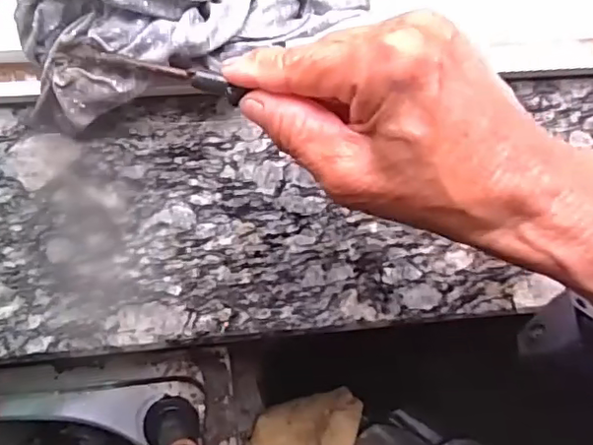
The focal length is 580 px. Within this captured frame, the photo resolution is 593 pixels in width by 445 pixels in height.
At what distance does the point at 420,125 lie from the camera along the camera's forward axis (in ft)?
0.636

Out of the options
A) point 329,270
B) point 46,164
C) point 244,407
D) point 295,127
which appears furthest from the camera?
point 244,407

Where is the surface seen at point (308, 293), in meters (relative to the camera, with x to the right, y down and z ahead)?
(0.004, 0.039, 0.341)

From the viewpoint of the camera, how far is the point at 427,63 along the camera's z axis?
19.0cm

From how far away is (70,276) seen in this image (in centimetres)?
30.2

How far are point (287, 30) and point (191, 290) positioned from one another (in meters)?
0.151

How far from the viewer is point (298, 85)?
0.212 meters

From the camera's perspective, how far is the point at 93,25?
260 mm

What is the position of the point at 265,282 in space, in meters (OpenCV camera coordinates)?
(-0.020, 0.032, 0.333)

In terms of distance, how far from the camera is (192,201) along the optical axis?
1.052 feet

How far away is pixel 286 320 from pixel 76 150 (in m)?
0.150

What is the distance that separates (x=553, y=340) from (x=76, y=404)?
17.57 inches

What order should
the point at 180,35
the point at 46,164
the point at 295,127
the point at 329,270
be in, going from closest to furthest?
the point at 295,127 < the point at 180,35 < the point at 46,164 < the point at 329,270

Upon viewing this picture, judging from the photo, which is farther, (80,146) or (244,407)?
(244,407)

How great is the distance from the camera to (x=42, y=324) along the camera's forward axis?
0.974 ft

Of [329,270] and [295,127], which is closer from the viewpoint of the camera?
[295,127]

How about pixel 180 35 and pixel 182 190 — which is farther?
pixel 182 190

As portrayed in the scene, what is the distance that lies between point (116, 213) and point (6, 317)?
0.080 metres

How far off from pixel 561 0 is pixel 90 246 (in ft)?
1.137

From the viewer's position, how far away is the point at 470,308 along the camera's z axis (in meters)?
0.370

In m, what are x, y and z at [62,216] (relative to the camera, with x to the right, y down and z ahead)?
(-0.128, -0.003, 0.301)

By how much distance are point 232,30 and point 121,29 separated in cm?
5.4

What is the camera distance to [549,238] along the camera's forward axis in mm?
206
